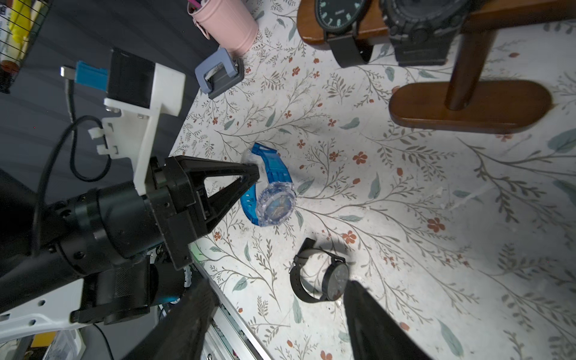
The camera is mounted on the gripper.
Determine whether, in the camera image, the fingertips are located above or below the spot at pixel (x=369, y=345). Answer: The fingertips appear above the spot at pixel (x=369, y=345) in the camera image.
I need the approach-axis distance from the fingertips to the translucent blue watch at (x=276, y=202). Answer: 74 millimeters ahead.
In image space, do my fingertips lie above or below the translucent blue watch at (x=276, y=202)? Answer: The fingertips appear below the translucent blue watch at (x=276, y=202) in the photo.
